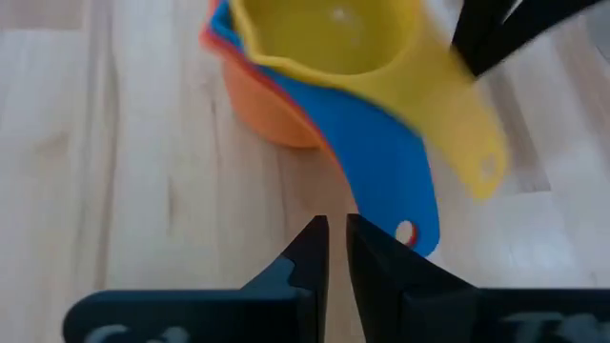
| depth reading for the blue cup located at [382, 163] (cm) | 10.8 |
| estimated depth of the coral cup located at [262, 105] (cm) | 13.3 |
| distance between the yellow cup located at [333, 28] and the blue cup located at [382, 163] (cm) | 6.6 |
